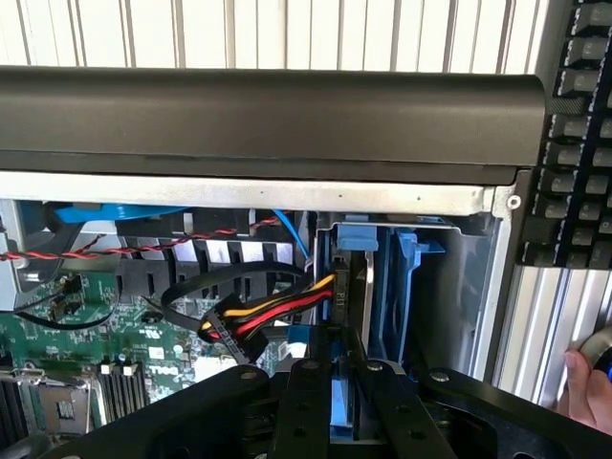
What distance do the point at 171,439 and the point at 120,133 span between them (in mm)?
104

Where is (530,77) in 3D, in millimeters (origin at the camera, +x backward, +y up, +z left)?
(-128, 54, -77)

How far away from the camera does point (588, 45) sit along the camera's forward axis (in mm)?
240

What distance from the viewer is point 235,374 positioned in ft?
0.34

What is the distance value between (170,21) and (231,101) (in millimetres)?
208

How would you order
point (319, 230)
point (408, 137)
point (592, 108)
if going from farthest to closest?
point (592, 108), point (319, 230), point (408, 137)

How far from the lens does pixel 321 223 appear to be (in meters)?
0.16

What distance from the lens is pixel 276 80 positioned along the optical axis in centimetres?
13.0

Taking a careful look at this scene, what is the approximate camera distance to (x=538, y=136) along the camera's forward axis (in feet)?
0.41

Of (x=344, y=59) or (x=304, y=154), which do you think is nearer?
(x=304, y=154)

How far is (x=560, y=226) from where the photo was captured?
0.912ft

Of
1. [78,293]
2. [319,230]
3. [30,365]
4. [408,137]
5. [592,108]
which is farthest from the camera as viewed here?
[30,365]

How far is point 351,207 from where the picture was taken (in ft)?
0.45

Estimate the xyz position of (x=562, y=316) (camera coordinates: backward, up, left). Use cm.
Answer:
(-33.3, -7.5, -23.0)

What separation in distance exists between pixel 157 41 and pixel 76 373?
305mm

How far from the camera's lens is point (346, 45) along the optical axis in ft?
0.92

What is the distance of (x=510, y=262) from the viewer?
0.14m

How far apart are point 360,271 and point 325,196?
0.148 feet

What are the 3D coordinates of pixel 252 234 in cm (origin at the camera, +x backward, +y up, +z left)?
(-21.5, -0.1, 3.0)

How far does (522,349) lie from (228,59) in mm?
360

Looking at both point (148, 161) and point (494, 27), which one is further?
point (494, 27)

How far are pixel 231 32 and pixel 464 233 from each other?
0.23 m
